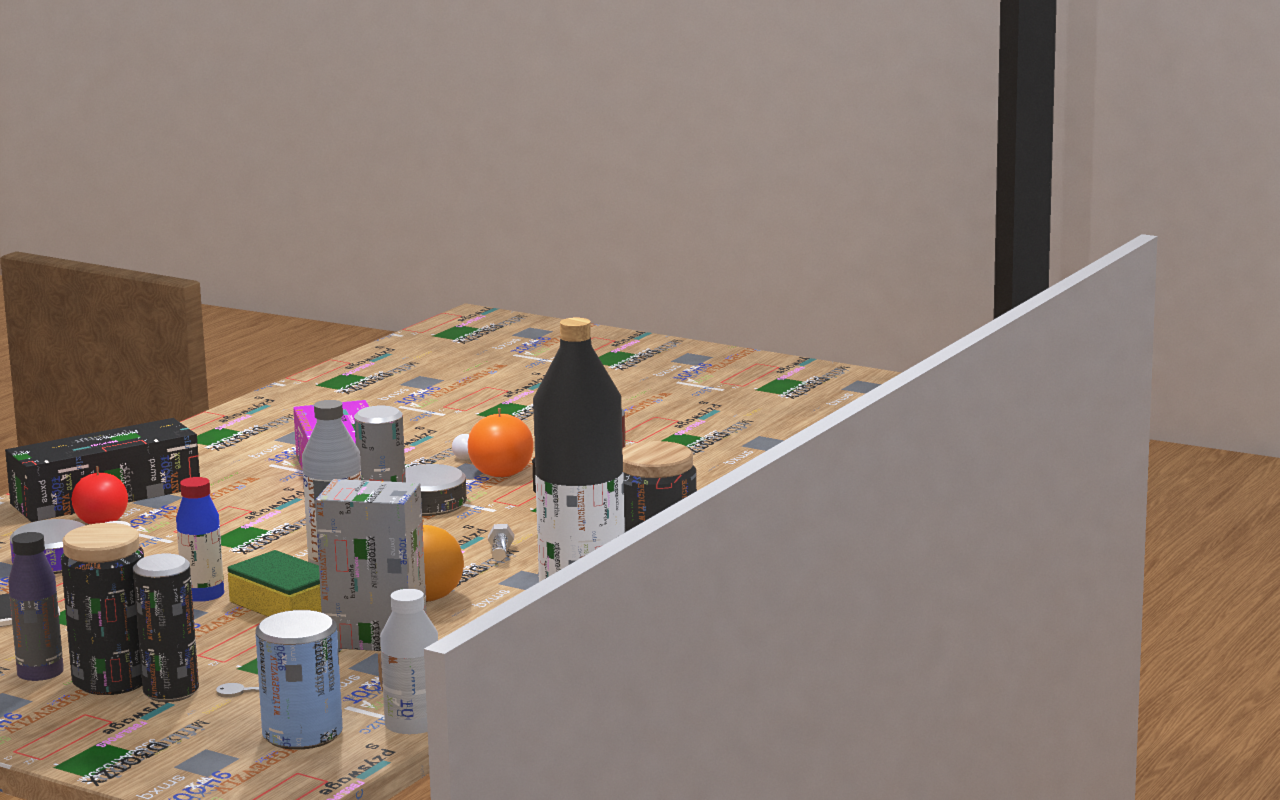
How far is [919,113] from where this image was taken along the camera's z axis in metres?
5.764

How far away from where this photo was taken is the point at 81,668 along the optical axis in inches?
103.08

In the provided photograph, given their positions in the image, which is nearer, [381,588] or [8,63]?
[381,588]

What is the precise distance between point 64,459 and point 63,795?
0.713m

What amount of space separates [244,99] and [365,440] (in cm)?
375.2

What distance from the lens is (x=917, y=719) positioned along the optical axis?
2935mm

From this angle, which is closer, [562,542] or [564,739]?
[564,739]

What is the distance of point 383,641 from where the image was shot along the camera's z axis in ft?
8.244

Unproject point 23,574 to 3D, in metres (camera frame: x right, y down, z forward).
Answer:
(-0.592, 0.168, 2.632)

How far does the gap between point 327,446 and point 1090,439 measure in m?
0.936

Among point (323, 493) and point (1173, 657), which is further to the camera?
point (1173, 657)

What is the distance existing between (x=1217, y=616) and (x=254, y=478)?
7.142 feet

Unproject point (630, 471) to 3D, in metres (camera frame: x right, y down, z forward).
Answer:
(-0.010, 0.074, 2.840)

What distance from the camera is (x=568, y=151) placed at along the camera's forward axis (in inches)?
244.45

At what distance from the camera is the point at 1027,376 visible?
3.052 meters

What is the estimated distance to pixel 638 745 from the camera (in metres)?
2.429

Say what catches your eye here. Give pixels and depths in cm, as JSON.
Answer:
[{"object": "sponge", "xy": [275, 584], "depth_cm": 278.3}, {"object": "can", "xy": [299, 679], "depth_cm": 247.5}]

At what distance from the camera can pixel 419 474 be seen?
3110 mm
